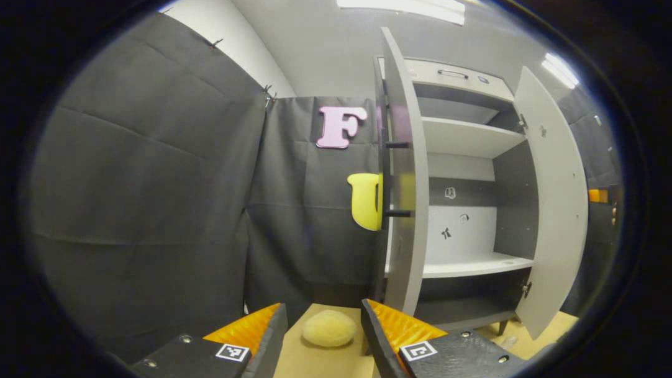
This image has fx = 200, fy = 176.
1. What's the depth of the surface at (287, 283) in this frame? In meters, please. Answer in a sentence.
The depth of the surface at (287, 283) is 0.898 m.
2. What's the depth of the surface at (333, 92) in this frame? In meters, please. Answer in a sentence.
The depth of the surface at (333, 92) is 2.672 m.
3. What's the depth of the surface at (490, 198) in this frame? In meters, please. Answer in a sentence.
The depth of the surface at (490, 198) is 0.672 m.
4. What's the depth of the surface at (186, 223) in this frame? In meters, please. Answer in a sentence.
The depth of the surface at (186, 223) is 0.573 m.
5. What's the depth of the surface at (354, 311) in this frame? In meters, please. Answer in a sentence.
The depth of the surface at (354, 311) is 0.810 m.
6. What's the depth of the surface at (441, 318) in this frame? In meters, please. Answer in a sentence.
The depth of the surface at (441, 318) is 0.449 m.
